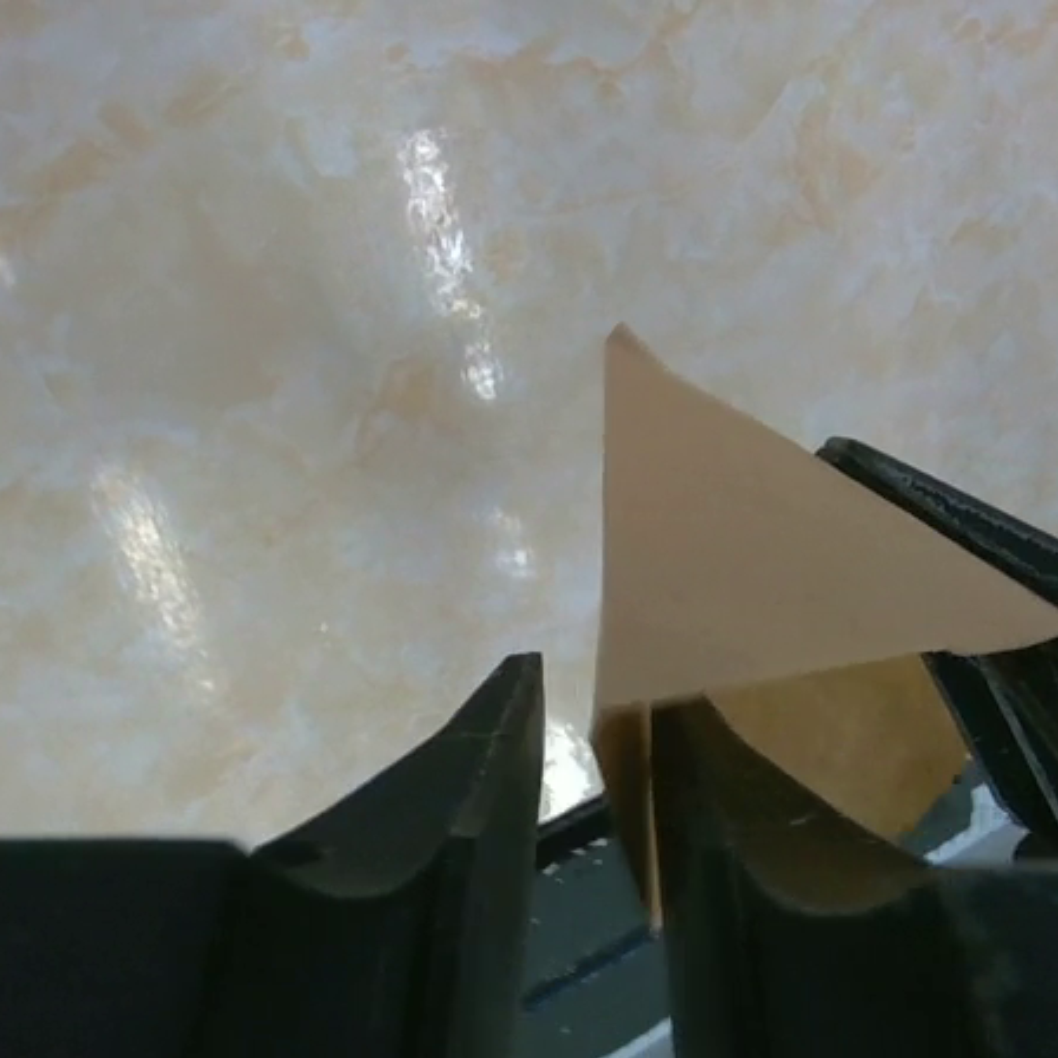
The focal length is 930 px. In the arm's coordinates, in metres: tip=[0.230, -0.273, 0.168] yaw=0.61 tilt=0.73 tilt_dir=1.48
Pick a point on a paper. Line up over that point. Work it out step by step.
Paper: at (775, 591)
Where the gripper would land: (340, 487)
Offset right in the picture ~ 0.013 m
Offset up in the picture ~ 0.022 m, ignoring height (the point only appears below the landing spot because of the viewpoint)
Picture right, in the arm's axes = (cos(yaw), sin(yaw)) = (cos(0.61), sin(0.61)) = (0.820, 0.573)
Picture up, in the arm's axes = (-sin(yaw), cos(yaw)) = (-0.573, 0.820)
Move = offset right * picture right + offset up * picture up = 0.013 * (0.820, 0.573) + 0.022 * (-0.573, 0.820) = (-0.002, 0.025) m
Target = tip + move = (0.230, -0.273) + (-0.002, 0.025) = (0.228, -0.248) m
Length of the move = sqrt((-0.002)**2 + 0.025**2) = 0.025 m
Already lined up (within 0.02 m)? 0.025 >= 0.02, so no
